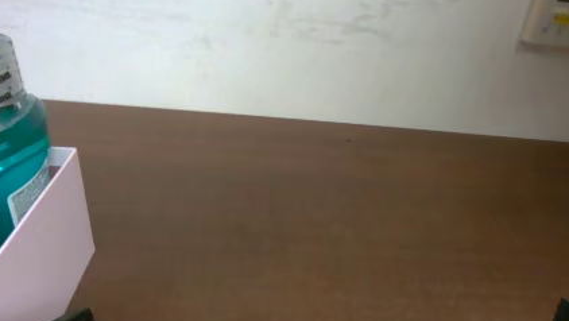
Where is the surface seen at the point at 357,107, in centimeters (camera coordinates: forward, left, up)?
(61.7, -10.5, 7.5)

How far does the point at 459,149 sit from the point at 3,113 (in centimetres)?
52.6

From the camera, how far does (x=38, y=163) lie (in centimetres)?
27.4

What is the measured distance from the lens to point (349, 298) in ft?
1.094

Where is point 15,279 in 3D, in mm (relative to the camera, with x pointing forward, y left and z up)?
(233, 139, -62)

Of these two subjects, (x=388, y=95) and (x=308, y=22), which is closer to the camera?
(x=308, y=22)

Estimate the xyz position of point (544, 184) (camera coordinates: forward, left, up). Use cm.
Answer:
(52.1, -32.2, -2.9)

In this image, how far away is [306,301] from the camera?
328 millimetres

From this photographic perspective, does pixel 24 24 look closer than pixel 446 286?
No

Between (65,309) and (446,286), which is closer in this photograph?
(65,309)

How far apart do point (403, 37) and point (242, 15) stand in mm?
210

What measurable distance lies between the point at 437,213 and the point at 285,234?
0.546ft

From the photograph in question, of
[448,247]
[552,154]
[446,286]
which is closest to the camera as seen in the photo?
[446,286]

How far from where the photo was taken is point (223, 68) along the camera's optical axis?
23.42 inches

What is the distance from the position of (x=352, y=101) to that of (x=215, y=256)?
333 mm

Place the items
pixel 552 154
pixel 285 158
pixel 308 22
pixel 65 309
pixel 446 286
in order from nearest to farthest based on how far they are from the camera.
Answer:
pixel 65 309
pixel 446 286
pixel 285 158
pixel 308 22
pixel 552 154

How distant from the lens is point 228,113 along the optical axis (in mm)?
627

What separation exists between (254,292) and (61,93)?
1.448 feet

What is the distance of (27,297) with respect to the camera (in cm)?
24.7

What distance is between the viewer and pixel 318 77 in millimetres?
597

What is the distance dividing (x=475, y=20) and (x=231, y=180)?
372 millimetres

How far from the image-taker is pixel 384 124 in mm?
628

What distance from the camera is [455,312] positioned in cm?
32.8
